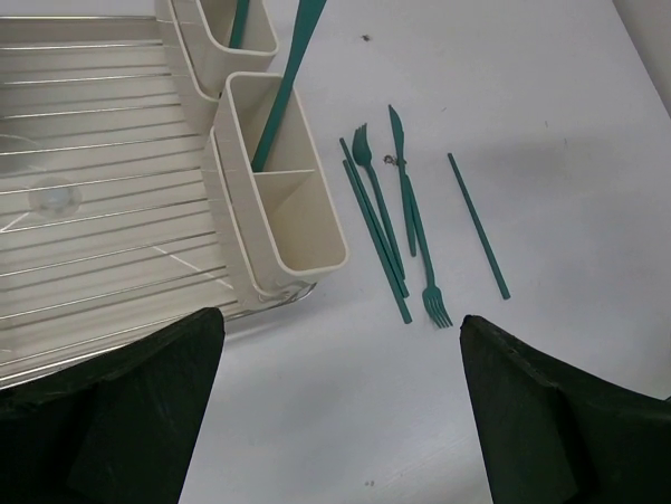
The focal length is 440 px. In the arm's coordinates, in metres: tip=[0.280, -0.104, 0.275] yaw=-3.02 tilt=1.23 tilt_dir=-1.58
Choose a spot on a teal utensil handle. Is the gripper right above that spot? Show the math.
Teal utensil handle: at (302, 30)
Spot straight below the gripper: (243, 381)
Offset right in the picture ~ -0.008 m (measured parallel to the ground, though from here the point appears right of the landing spot)
Offset up in the picture ~ 0.181 m
Picture right, in the arm's axes = (cos(yaw), sin(yaw)) = (cos(-3.02), sin(-3.02)) = (-0.993, -0.121)
Picture up, in the arm's axes = (-sin(yaw), cos(yaw)) = (0.121, -0.993)
Move = offset right * picture right + offset up * picture up = -0.008 * (-0.993, -0.121) + 0.181 * (0.121, -0.993) = (0.030, -0.179) m
Goal = tip + move = (0.280, -0.104) + (0.030, -0.179) = (0.310, -0.283) m
Distance to move = sqrt(0.030**2 + (-0.179)**2) = 0.181 m
Lined up (within 0.02 m)? 0.181 >= 0.02, so no
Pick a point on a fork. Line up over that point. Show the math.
Fork: at (432, 298)
Spot straight below the gripper: (243, 381)
Offset right in the picture ~ 0.191 m
Offset up in the picture ~ 0.093 m
Picture right, in the arm's axes = (cos(yaw), sin(yaw)) = (cos(-3.02), sin(-3.02)) = (-0.993, -0.121)
Picture up, in the arm's axes = (-sin(yaw), cos(yaw)) = (0.121, -0.993)
Move = offset right * picture right + offset up * picture up = 0.191 * (-0.993, -0.121) + 0.093 * (0.121, -0.993) = (-0.178, -0.115) m
Goal = tip + move = (0.280, -0.104) + (-0.178, -0.115) = (0.102, -0.219) m
Distance to move = sqrt((-0.178)**2 + (-0.115)**2) = 0.212 m
Already lined up (within 0.02 m)? 0.212 >= 0.02, so no
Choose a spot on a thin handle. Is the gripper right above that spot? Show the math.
Thin handle: at (371, 170)
Spot straight below the gripper: (243, 381)
Offset right in the picture ~ 0.116 m
Offset up in the picture ~ 0.230 m
Picture right, in the arm's axes = (cos(yaw), sin(yaw)) = (cos(-3.02), sin(-3.02)) = (-0.993, -0.121)
Picture up, in the arm's axes = (-sin(yaw), cos(yaw)) = (0.121, -0.993)
Move = offset right * picture right + offset up * picture up = 0.116 * (-0.993, -0.121) + 0.230 * (0.121, -0.993) = (-0.087, -0.242) m
Goal = tip + move = (0.280, -0.104) + (-0.087, -0.242) = (0.193, -0.346) m
Distance to move = sqrt((-0.087)**2 + (-0.242)**2) = 0.257 m
Lined up (within 0.02 m)? 0.257 >= 0.02, so no
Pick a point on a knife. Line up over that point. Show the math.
Knife: at (398, 131)
Spot straight below the gripper: (243, 381)
Offset right in the picture ~ 0.152 m
Offset up in the picture ~ 0.292 m
Picture right, in the arm's axes = (cos(yaw), sin(yaw)) = (cos(-3.02), sin(-3.02)) = (-0.993, -0.121)
Picture up, in the arm's axes = (-sin(yaw), cos(yaw)) = (0.121, -0.993)
Move = offset right * picture right + offset up * picture up = 0.152 * (-0.993, -0.121) + 0.292 * (0.121, -0.993) = (-0.116, -0.308) m
Goal = tip + move = (0.280, -0.104) + (-0.116, -0.308) = (0.164, -0.412) m
Distance to move = sqrt((-0.116)**2 + (-0.308)**2) = 0.329 m
Already lined up (within 0.02 m)? 0.329 >= 0.02, so no
